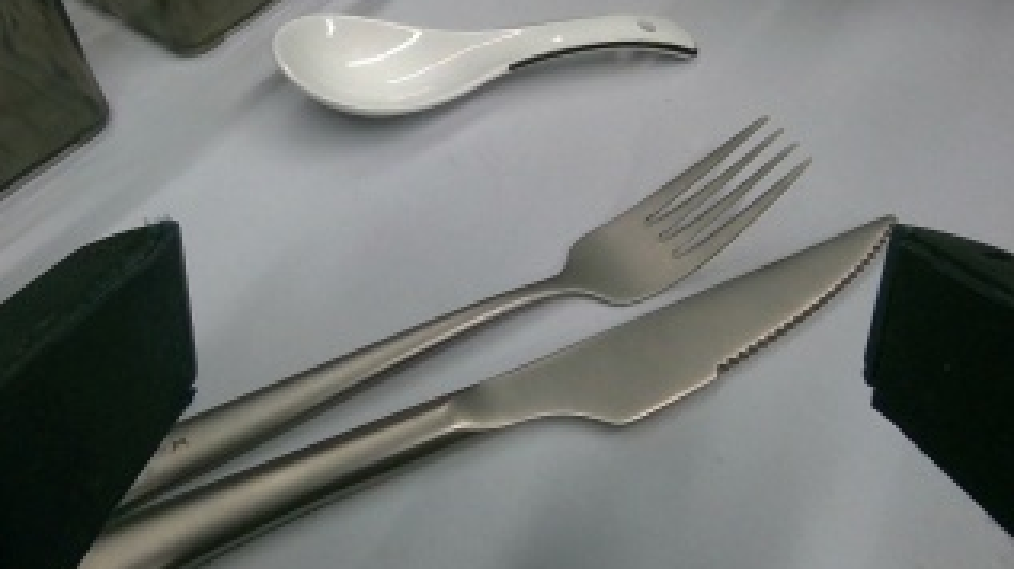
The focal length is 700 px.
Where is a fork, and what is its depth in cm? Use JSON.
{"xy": [647, 247], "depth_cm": 18.3}
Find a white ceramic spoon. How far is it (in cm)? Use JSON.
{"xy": [375, 65], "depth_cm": 21.1}
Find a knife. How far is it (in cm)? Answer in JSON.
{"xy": [628, 369], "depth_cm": 15.9}
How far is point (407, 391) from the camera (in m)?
0.156
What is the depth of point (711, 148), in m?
0.207
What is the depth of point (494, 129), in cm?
20.9
